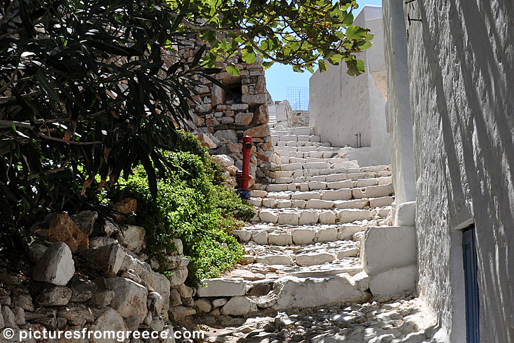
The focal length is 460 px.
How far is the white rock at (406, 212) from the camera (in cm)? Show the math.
Edge pixels: (407, 201), (407, 226)
Physical size ≈ 23.3 cm
Apparent size = 226 − 201 = 25 px
Depth = focal length × physical size ÷ apparent size = 460 × 23.3 ÷ 25 = 428.7 cm
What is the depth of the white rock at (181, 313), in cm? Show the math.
Edge pixels: (169, 316), (194, 309)
Physical size ≈ 24.8 cm
Apparent size = √((194 − 169)² + (316 − 309)²) = 26 px
Depth = focal length × physical size ÷ apparent size = 460 × 24.8 ÷ 26 = 438.8 cm
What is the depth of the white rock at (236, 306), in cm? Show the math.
Edge pixels: (221, 309), (257, 309)
Physical size ≈ 36.5 cm
Apparent size = 257 − 221 = 36 px
Depth = focal length × physical size ÷ apparent size = 460 × 36.5 ÷ 36 = 466.4 cm
